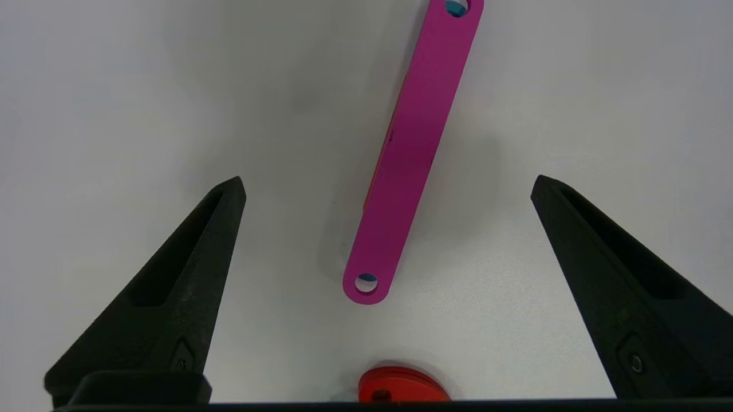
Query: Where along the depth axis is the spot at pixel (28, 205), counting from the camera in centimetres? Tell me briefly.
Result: About 15.4 centimeters.
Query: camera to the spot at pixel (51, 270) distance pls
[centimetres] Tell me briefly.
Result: 15.9 centimeters or so.
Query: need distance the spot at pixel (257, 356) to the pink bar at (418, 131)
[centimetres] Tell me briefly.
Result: ~12.2 centimeters
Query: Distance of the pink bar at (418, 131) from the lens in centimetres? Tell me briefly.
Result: It's roughly 14.0 centimeters from the lens.
